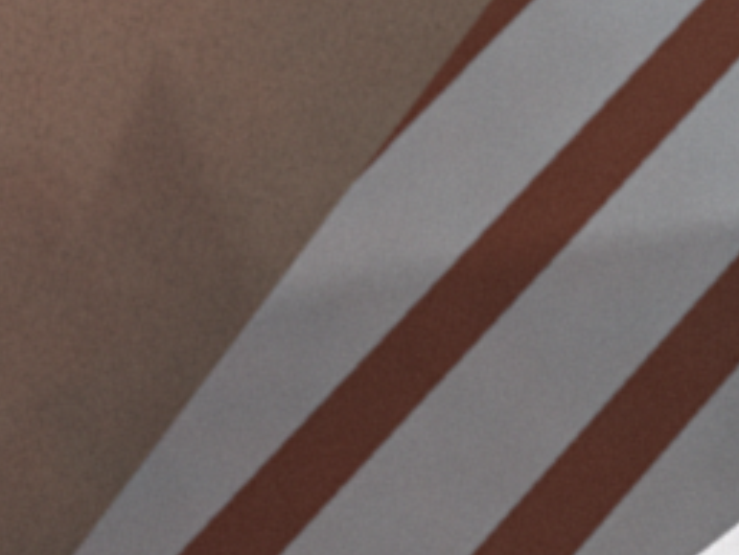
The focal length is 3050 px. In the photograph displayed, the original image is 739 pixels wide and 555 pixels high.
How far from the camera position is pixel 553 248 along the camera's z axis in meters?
0.516

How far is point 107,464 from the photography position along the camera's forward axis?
0.486 m

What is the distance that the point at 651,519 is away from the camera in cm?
48.5

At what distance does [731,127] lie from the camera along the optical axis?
20.78 inches

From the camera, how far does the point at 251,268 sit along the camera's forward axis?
19.85 inches
